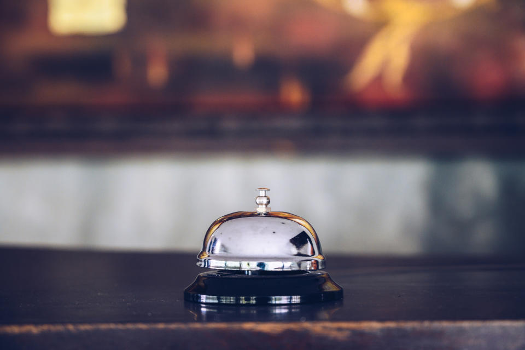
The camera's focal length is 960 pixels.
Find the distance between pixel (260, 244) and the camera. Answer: The depth is 20.4 in.
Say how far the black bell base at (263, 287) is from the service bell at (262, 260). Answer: Around 0.6 in, point to point.
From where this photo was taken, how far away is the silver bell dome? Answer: The silver bell dome sits about 20.4 in away.
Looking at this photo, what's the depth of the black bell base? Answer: That's 20.4 in.
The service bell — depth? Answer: Around 20.2 in.
